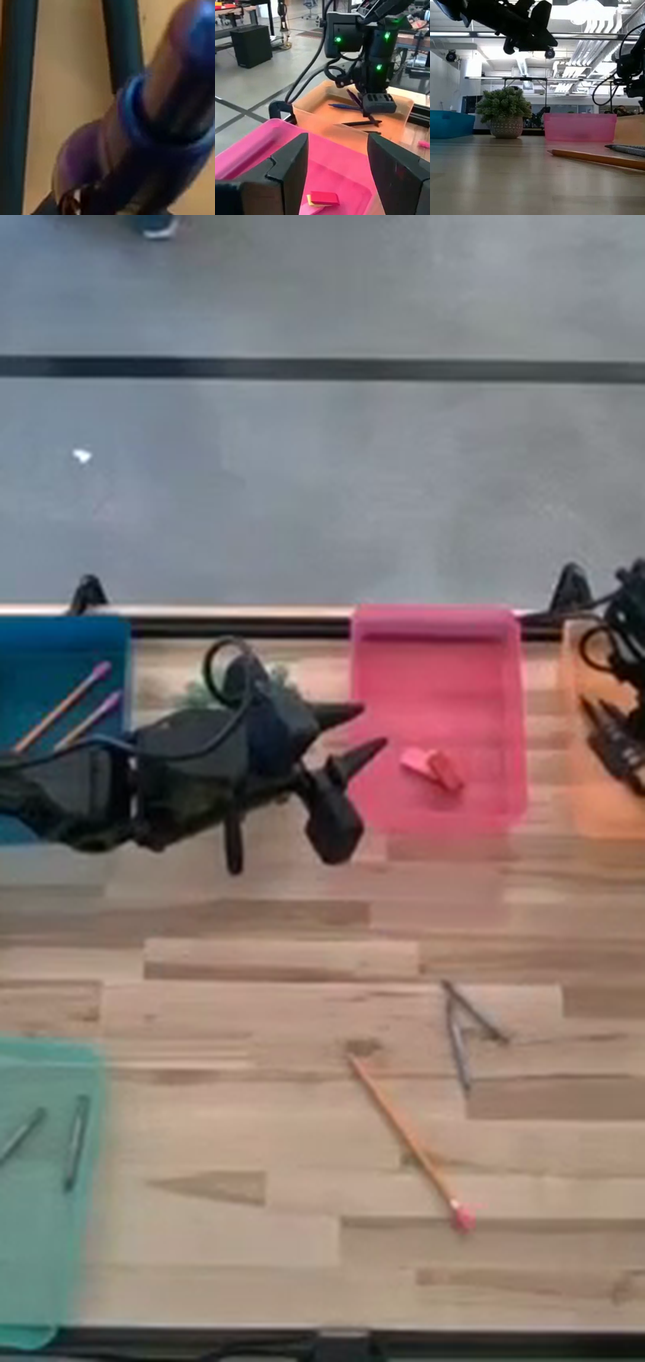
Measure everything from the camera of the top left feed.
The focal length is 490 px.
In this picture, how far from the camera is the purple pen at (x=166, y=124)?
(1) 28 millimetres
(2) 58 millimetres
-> 2
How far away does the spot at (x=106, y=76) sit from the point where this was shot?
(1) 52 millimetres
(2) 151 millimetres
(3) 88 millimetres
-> 2
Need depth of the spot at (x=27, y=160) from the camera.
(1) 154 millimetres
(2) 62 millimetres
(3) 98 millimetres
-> 1
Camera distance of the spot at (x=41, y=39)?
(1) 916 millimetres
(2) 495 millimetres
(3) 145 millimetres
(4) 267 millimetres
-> 3
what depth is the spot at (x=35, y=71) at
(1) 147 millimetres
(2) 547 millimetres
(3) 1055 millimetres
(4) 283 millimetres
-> 1
